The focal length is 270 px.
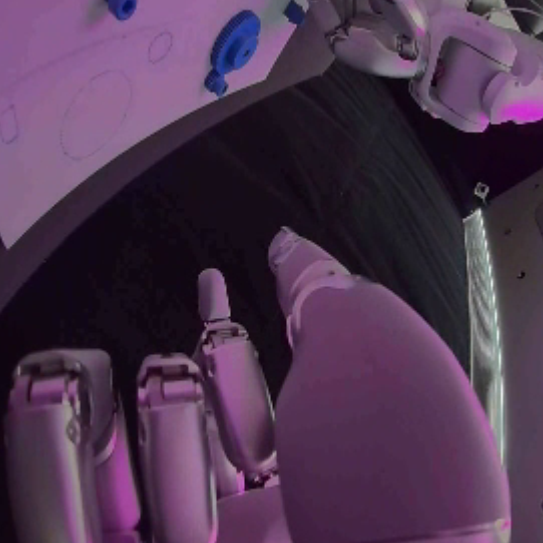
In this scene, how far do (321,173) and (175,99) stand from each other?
0.88m

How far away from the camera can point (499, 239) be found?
1801mm

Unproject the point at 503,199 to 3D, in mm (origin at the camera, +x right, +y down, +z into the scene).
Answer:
(2213, -662, 2021)

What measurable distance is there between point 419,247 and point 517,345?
2.566 ft

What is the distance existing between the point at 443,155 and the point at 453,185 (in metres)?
0.28

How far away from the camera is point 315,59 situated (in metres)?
0.55

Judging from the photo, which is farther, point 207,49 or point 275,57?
point 275,57

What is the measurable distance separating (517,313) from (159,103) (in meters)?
1.98

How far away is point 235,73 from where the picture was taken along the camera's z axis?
318mm

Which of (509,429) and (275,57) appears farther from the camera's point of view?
(509,429)

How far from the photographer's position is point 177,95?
251mm

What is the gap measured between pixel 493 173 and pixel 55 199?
10.318ft

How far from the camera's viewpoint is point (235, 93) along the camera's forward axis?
1.245ft

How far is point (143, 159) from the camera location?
0.29m

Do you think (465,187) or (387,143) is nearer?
(387,143)

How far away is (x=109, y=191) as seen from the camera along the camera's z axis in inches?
10.72

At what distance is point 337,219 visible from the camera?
1.02 meters

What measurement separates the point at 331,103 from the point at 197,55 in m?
1.38

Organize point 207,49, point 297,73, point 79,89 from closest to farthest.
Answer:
point 79,89
point 207,49
point 297,73

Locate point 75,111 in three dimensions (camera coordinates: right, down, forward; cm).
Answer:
(-13.2, -9.1, 14.8)

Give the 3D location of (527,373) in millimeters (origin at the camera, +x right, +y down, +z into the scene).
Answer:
(1387, 382, 1003)

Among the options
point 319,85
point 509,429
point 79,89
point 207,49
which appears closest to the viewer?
point 79,89

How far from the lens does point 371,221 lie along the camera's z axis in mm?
1189
